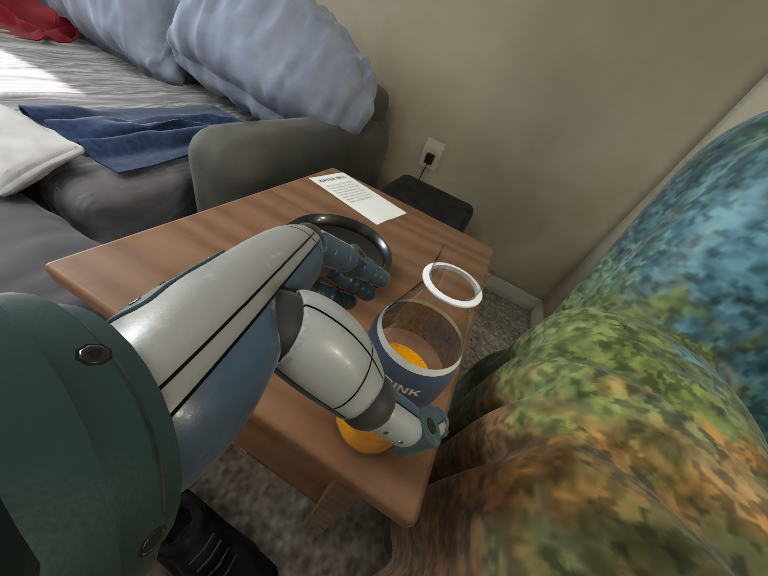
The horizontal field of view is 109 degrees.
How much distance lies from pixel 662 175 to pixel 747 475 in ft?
4.011

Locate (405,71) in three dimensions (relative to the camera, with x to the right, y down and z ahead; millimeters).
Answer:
(90, -909, 1148)

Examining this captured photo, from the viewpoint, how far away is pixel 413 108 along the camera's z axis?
3.956ft

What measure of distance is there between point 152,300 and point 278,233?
0.157 ft

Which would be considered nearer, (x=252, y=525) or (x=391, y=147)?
(x=252, y=525)

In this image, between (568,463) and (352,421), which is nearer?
(352,421)

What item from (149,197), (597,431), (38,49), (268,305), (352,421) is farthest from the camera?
(38,49)

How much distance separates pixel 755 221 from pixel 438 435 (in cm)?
40.9

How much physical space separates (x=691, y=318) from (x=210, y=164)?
2.831ft

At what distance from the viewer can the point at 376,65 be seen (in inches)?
46.48

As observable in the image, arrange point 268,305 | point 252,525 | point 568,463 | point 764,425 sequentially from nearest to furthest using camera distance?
point 268,305, point 568,463, point 764,425, point 252,525

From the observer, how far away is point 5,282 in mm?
382

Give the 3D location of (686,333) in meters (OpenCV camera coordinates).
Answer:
(0.348, 0.052, 0.314)

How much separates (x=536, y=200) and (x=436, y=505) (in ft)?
4.094

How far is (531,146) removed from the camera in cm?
109.9

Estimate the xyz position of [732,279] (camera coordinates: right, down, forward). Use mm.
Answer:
(368, -9, 289)

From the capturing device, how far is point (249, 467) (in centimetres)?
65.0

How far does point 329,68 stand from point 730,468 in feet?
3.677

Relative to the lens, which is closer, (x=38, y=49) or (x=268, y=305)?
(x=268, y=305)

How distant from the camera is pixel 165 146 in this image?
71.6cm

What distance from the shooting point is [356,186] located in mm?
636

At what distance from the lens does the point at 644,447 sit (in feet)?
0.653

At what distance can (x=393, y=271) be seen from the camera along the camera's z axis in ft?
1.455
